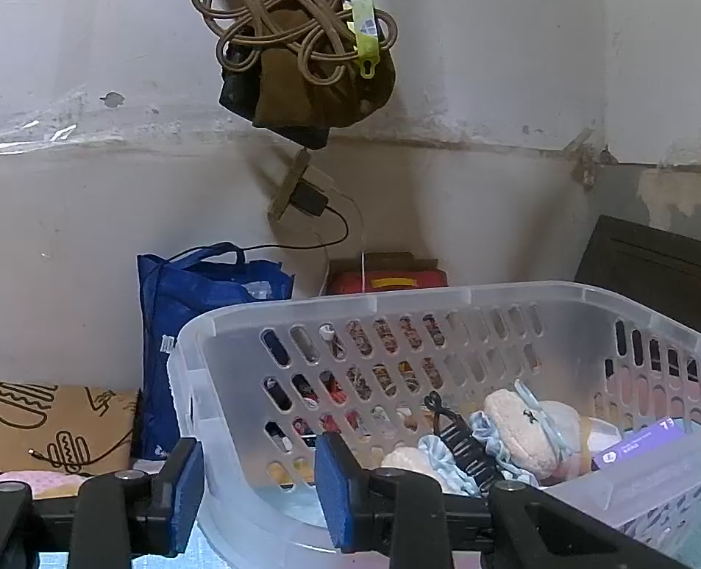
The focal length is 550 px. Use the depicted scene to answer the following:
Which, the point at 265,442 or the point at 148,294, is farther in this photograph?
the point at 148,294

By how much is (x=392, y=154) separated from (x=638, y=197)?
67.3cm

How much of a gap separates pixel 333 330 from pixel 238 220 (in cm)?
76.0

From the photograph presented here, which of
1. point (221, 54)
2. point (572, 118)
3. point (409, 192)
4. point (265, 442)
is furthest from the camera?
point (572, 118)

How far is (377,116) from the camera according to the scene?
1079mm

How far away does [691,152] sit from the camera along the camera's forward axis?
1095 millimetres

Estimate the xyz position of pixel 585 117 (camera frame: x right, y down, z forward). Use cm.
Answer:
(62.8, -44.0, 130.4)

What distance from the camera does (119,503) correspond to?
0.083m

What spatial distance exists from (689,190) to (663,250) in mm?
162

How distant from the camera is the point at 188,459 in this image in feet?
0.377

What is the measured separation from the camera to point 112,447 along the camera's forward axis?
0.855 metres

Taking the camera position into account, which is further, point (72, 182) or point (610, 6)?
point (610, 6)

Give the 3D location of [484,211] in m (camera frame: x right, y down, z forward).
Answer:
(0.311, -0.169, 1.236)

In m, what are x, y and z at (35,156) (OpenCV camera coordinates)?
(-0.534, -0.235, 0.821)

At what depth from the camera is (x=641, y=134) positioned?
1.233m

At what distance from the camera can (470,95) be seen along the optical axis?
1.154 meters

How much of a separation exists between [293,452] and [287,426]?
0.050 feet

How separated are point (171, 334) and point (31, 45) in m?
0.576

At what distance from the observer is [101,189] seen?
2.903 feet

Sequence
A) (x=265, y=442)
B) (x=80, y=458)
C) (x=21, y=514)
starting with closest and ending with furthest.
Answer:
(x=21, y=514)
(x=265, y=442)
(x=80, y=458)

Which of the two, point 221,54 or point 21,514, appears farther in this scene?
point 221,54

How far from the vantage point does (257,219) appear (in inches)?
40.23

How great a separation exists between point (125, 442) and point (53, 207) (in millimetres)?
438
